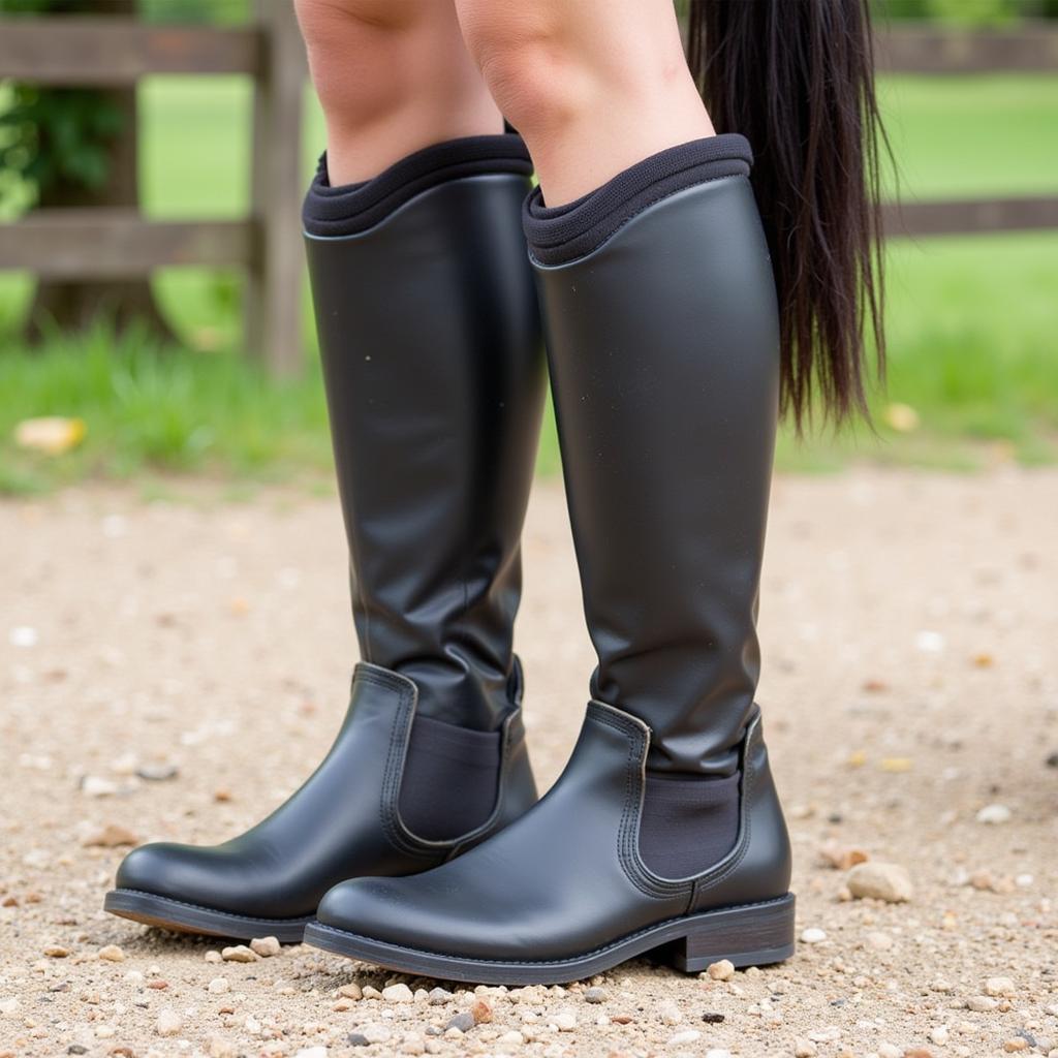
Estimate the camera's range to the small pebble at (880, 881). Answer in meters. 1.476 meters
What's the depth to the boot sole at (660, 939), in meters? 1.321 meters
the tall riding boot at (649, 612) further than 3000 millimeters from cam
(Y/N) N
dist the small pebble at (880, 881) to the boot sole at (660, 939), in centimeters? 21.1 centimeters
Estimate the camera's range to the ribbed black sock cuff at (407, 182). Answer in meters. 1.379 meters
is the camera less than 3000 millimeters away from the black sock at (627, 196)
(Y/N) Y
